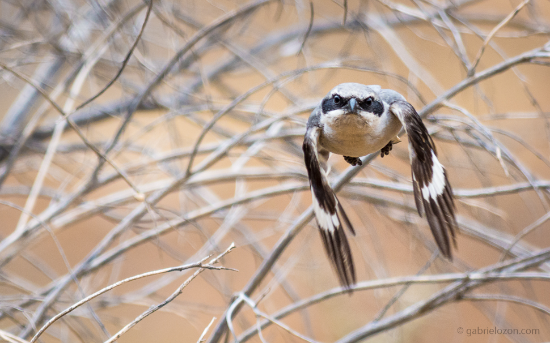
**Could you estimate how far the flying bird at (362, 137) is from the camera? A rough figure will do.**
34 centimeters

